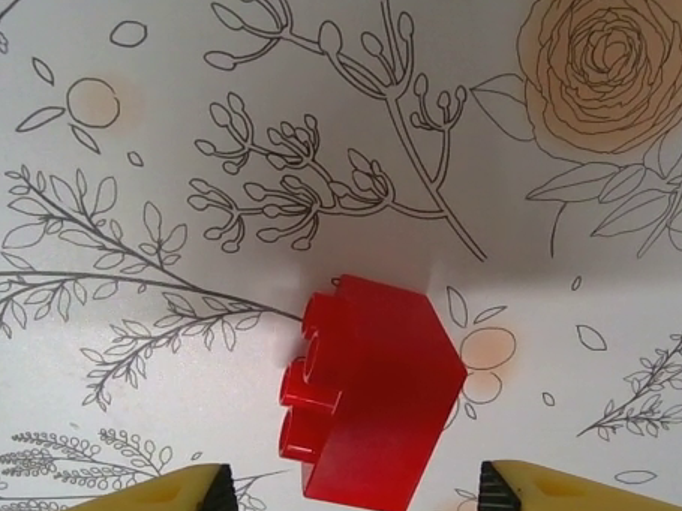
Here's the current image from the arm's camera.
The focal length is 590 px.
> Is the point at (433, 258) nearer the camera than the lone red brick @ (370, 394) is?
no
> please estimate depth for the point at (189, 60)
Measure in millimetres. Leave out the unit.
104
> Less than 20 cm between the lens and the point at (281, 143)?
yes
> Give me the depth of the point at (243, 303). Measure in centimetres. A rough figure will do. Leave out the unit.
12
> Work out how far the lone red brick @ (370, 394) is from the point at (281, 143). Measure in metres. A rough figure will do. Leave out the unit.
0.05
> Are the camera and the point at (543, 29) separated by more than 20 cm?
no
